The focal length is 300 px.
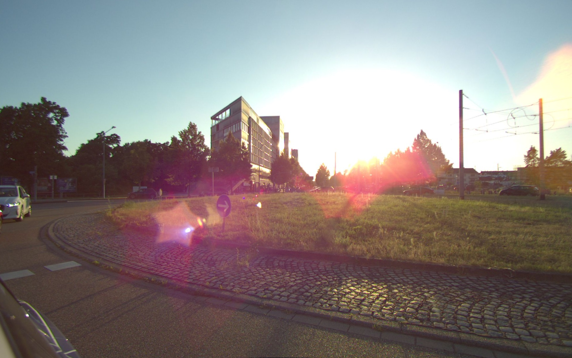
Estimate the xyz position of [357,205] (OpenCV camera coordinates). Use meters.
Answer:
(3.69, 1.31, 14.33)

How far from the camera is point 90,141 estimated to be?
7544 cm

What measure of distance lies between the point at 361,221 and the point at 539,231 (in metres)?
4.19

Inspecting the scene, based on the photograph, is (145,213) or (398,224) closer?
(398,224)

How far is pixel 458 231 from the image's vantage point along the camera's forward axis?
7221mm

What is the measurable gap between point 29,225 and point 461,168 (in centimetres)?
2698

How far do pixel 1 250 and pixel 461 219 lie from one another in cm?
1249

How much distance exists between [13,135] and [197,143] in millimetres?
30031

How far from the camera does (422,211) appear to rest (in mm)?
11191

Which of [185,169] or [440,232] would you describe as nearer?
[440,232]

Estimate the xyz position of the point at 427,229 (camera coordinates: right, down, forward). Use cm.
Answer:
(370, 126, 756)

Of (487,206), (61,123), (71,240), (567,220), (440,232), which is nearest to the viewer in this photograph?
(440,232)

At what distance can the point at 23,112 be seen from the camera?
5154cm

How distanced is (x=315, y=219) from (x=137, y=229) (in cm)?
537

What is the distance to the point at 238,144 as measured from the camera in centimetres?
6004

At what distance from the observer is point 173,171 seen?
52902mm

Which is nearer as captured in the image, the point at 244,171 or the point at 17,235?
the point at 17,235

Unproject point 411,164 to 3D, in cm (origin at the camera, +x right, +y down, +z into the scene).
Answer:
(3085, -314, 7063)

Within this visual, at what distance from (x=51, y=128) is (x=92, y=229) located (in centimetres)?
5727

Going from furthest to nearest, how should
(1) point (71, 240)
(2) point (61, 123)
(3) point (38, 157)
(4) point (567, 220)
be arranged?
(2) point (61, 123)
(3) point (38, 157)
(4) point (567, 220)
(1) point (71, 240)

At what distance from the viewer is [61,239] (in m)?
8.01

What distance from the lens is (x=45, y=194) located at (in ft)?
165

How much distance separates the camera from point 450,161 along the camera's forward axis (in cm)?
6970
